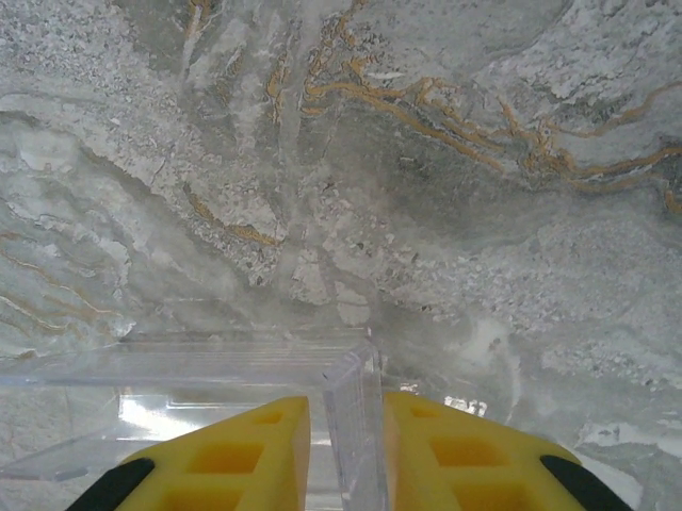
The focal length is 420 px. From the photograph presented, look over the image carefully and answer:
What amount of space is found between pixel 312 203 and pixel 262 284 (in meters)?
0.035

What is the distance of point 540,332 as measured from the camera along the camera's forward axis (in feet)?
0.452

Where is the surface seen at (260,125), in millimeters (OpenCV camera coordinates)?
(-27, -43, 137)

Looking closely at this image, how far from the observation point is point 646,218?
0.409ft

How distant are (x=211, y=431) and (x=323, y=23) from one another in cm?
11.7

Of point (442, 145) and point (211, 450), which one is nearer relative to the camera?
point (211, 450)

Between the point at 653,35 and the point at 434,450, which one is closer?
the point at 434,450

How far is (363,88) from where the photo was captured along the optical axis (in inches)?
5.09

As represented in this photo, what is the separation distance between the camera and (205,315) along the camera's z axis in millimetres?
157

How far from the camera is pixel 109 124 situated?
145 millimetres

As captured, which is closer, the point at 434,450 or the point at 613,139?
the point at 434,450

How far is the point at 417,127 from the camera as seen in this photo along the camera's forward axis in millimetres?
129

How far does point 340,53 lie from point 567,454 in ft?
0.389

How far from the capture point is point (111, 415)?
0.615ft

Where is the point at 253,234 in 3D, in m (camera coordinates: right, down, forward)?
(-0.031, -0.007, 0.146)

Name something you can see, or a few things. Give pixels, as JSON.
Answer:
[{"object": "clear plastic box", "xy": [356, 394]}]

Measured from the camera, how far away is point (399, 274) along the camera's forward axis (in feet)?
0.463

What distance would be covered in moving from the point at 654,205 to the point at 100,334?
0.201 meters
